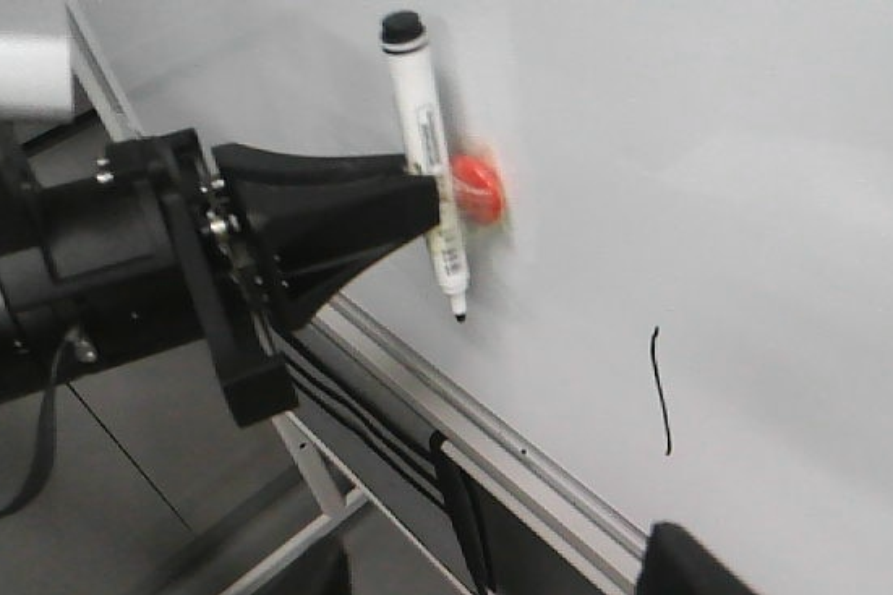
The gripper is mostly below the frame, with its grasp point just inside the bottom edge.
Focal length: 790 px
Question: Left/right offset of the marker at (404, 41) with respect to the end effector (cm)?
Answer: left: 2.8

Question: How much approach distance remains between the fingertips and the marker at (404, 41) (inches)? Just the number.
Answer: 6.9

